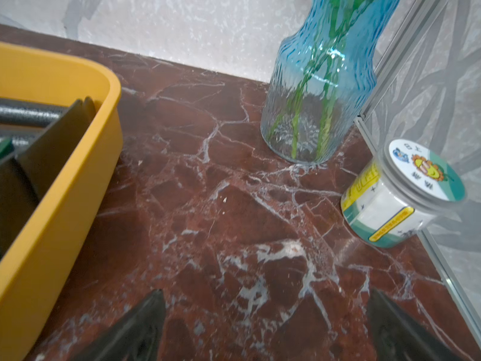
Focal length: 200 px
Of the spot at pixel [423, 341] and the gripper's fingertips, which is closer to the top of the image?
the gripper's fingertips
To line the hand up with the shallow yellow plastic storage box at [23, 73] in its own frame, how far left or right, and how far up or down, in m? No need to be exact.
left 0.23 meters, up 0.09 meters
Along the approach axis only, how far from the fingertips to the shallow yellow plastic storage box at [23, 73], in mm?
~151 millimeters
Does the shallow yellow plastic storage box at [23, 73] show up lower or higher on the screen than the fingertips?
higher
